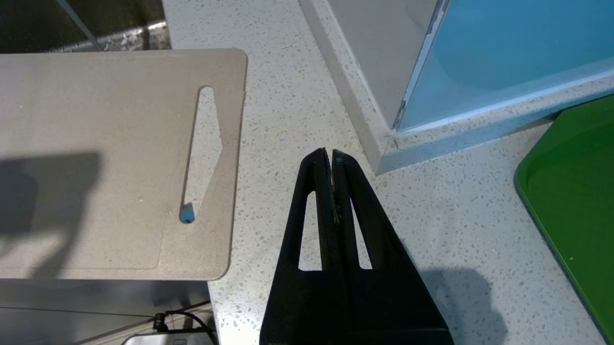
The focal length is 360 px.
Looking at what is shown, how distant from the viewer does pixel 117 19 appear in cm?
66.6

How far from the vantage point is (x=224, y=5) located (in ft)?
1.447

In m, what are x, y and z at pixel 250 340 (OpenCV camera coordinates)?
(-0.046, 0.136, 0.284)

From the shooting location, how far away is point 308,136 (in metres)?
0.360

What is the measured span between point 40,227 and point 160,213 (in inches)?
4.43

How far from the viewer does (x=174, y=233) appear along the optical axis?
317 millimetres

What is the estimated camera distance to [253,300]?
0.976ft

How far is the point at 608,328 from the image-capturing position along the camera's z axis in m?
0.277

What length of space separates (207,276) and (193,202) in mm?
70

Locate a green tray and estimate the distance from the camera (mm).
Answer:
(592,194), 331 mm

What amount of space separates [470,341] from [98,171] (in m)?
0.365

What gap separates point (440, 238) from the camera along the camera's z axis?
0.318 meters

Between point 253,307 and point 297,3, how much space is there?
35.1 centimetres

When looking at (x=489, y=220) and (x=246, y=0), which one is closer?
(x=489, y=220)

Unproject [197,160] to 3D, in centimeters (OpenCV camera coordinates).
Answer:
(-10.8, -1.2, 34.8)

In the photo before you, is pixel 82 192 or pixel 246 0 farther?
pixel 246 0

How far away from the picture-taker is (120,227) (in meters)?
0.319

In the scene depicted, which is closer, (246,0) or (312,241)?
(312,241)
